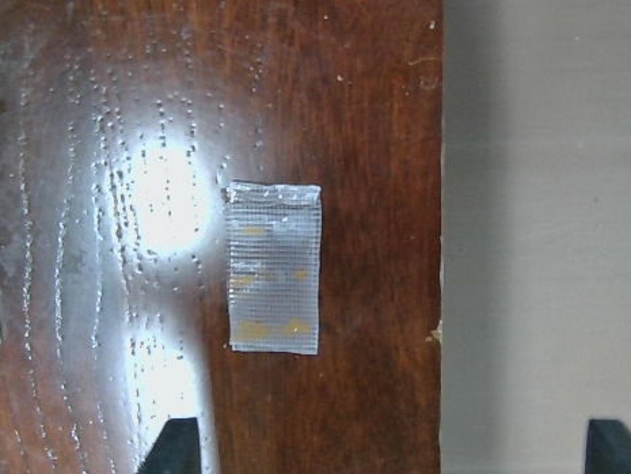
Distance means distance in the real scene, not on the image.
Query: The point at (x=430, y=342) is how far from the point at (x=555, y=417)?
Result: As the crow flies, the point at (x=555, y=417) to the point at (x=430, y=342) is 28.1 cm.
Query: I'd like the distance from the camera to the point at (x=555, y=417).
Result: The distance from the camera to the point at (x=555, y=417) is 45.7 cm.
Query: Guess how far the point at (x=430, y=342) is from the lens.
Result: The distance between the lens and the point at (x=430, y=342) is 22.7 cm.
Query: The point at (x=616, y=129) is how far from the point at (x=126, y=295)?
Result: The Euclidean distance from the point at (x=126, y=295) to the point at (x=616, y=129) measures 32.6 cm.
Query: Which is more close to camera, the point at (x=616, y=129) or the point at (x=308, y=105)?
Result: Of the point at (x=616, y=129) and the point at (x=308, y=105), the lower depth value goes to the point at (x=308, y=105).
Query: Need to know if the point at (x=411, y=55) is further from the camera than the point at (x=12, y=461).
Result: no
Query: How far into the scene is the point at (x=126, y=295), counting from the camera?
Result: The distance between the lens and the point at (x=126, y=295) is 22.7 cm.
